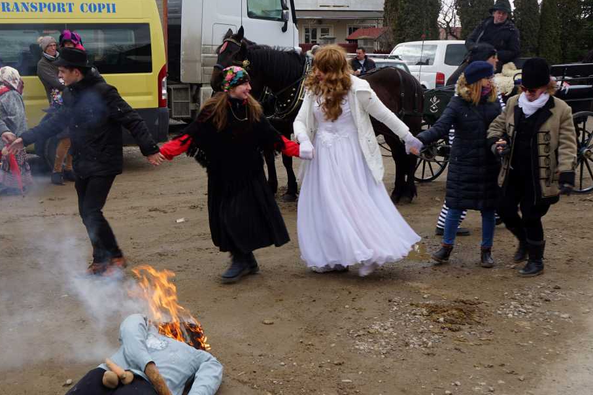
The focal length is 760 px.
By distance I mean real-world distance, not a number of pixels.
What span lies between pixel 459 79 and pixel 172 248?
10.4 feet

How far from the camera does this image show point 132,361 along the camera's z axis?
3798 millimetres

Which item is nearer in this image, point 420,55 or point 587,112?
point 587,112

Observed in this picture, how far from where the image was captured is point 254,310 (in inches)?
224

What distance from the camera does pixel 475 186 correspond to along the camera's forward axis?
675cm

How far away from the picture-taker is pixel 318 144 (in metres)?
6.55

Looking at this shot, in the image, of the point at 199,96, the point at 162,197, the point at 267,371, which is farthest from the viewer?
the point at 199,96

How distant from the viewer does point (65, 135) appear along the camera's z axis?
35.8 ft

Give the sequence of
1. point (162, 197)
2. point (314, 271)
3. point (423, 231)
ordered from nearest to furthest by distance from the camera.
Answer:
point (314, 271)
point (423, 231)
point (162, 197)

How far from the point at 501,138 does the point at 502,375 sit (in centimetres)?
248

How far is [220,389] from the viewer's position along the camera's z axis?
434 cm

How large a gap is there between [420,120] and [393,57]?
31.9 ft

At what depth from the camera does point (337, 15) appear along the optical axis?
41.7m

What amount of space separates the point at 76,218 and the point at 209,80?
5.96m

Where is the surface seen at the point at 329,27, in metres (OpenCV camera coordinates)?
(1.84, -9.57, 42.95)

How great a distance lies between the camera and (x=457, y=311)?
18.9ft

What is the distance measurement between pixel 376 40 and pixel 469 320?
35.2 metres

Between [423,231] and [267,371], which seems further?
[423,231]

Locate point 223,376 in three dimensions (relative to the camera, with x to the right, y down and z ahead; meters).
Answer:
(-0.44, 1.06, 4.49)

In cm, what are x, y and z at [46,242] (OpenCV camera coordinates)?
(-257, 47, 762)

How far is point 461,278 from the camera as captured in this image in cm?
657

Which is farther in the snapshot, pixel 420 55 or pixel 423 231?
pixel 420 55

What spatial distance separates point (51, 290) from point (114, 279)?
0.52 m
